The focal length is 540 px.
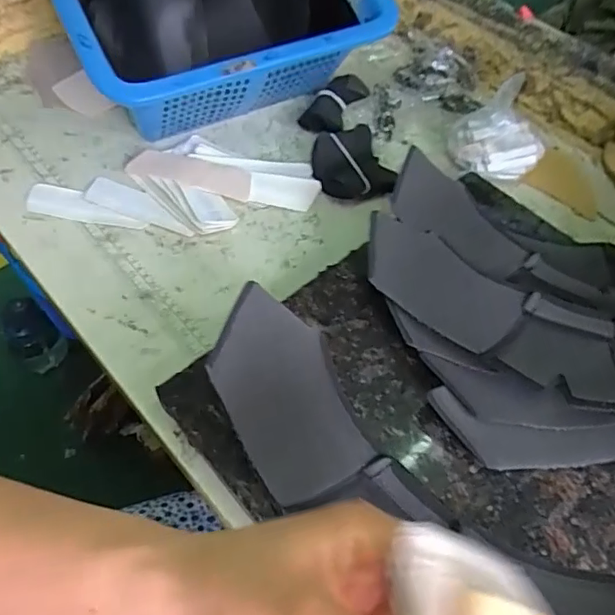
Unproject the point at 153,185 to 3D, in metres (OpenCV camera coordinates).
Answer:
(-0.147, -0.117, 0.512)

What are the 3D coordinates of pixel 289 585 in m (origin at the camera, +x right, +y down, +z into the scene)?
(-0.007, 0.105, 0.202)

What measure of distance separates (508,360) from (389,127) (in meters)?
0.315

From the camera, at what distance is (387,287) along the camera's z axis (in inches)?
15.98

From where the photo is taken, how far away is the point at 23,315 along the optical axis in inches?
44.42

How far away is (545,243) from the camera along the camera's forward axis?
45.7cm

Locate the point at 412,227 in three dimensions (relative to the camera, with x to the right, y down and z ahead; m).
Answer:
(0.084, -0.064, 0.431)

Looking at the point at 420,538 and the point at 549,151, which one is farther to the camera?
the point at 549,151

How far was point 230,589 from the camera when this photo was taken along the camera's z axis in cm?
21.0

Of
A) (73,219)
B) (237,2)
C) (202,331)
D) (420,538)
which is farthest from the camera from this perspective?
(237,2)

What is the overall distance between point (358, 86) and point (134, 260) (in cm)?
31.6

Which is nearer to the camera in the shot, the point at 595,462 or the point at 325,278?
the point at 595,462

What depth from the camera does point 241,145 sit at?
1.829ft

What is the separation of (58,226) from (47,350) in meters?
0.817

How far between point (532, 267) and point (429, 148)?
0.670 ft

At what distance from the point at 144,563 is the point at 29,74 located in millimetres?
575

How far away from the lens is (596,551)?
32.8 cm

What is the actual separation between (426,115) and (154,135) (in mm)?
293

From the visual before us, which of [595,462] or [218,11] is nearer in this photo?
[595,462]

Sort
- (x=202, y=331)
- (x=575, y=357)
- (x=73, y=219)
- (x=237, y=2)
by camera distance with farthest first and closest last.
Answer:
(x=237, y=2), (x=73, y=219), (x=202, y=331), (x=575, y=357)

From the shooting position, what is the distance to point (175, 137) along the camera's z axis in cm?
55.2

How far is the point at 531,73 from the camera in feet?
1.947

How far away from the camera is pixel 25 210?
1.610ft
